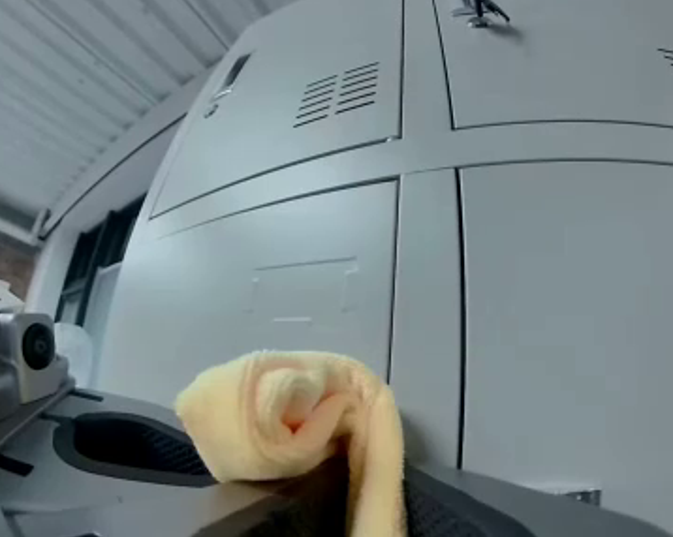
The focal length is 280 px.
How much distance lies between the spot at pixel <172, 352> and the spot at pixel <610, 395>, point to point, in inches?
9.6
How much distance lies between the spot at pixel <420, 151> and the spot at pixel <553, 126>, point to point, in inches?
3.0
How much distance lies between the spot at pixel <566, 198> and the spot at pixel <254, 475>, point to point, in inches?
6.7
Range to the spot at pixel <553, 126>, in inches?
4.9
